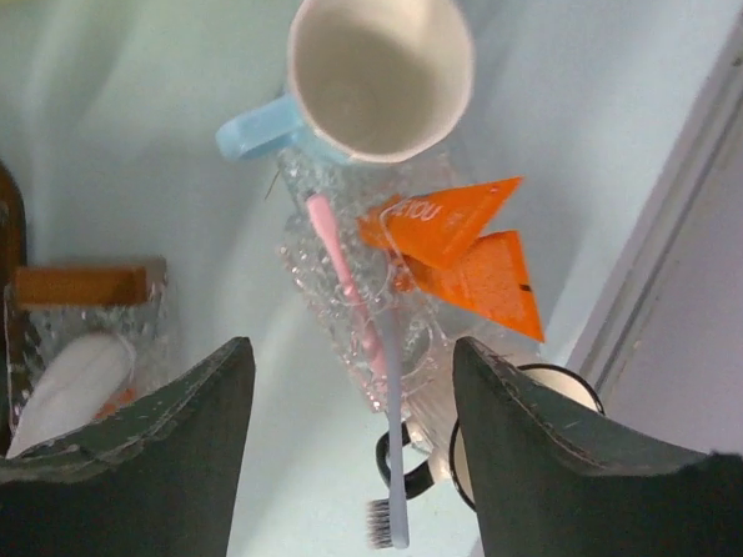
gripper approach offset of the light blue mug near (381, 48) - 16.8 cm
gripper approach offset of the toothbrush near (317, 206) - 10.2 cm
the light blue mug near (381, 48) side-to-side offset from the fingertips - 1.4 cm right
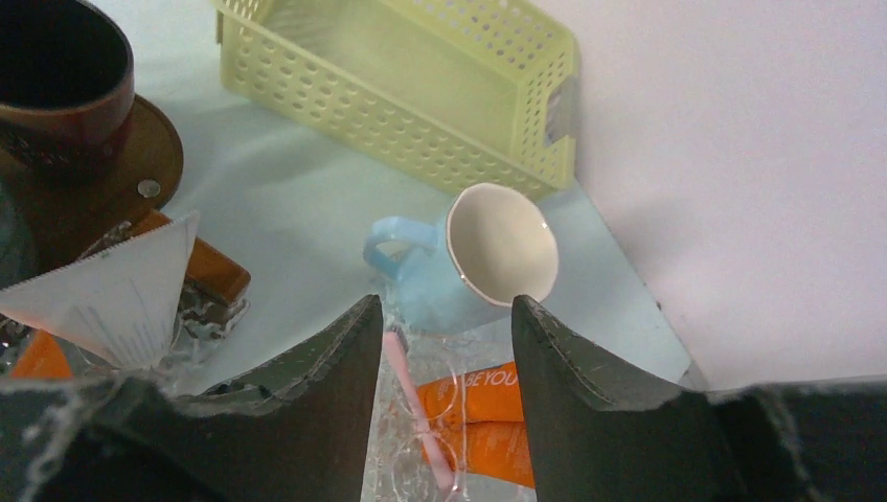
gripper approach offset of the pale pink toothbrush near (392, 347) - 7.0 cm
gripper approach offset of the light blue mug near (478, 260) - 12.3 cm
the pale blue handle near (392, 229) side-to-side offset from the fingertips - 3.0 cm left
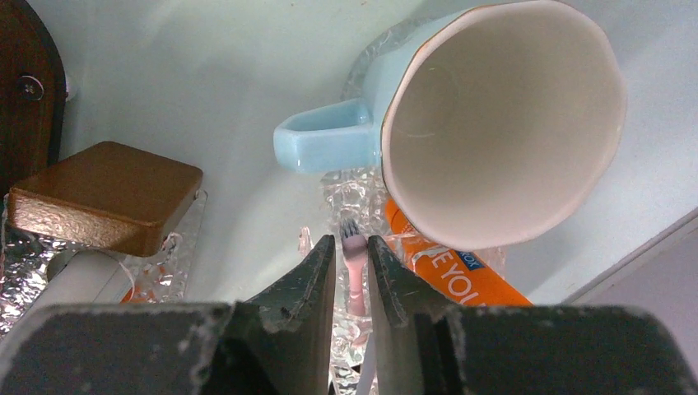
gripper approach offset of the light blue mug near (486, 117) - 5.7 cm
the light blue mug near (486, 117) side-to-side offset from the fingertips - 6.5 cm right
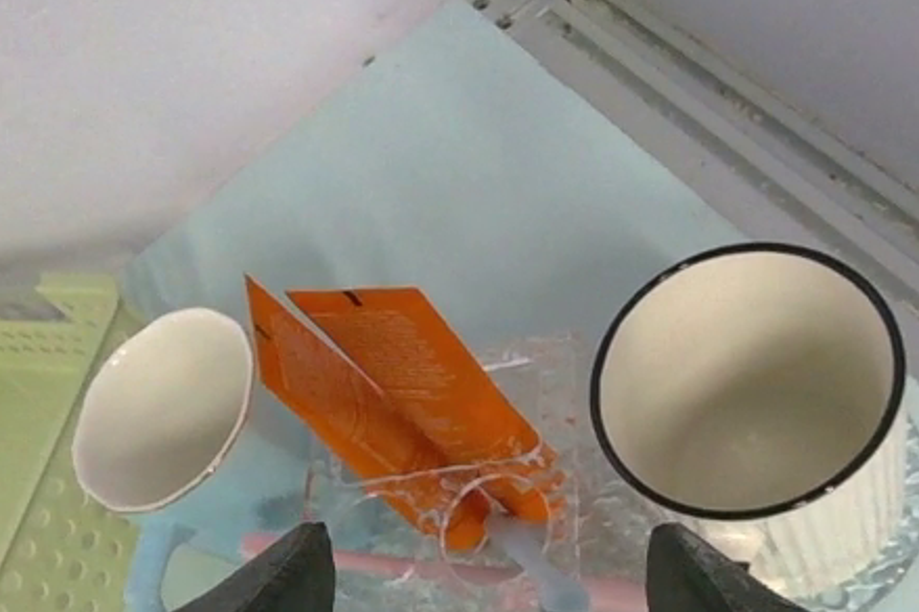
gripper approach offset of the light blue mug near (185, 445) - 14.2 cm
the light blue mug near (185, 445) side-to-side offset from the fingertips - 12.0 cm left
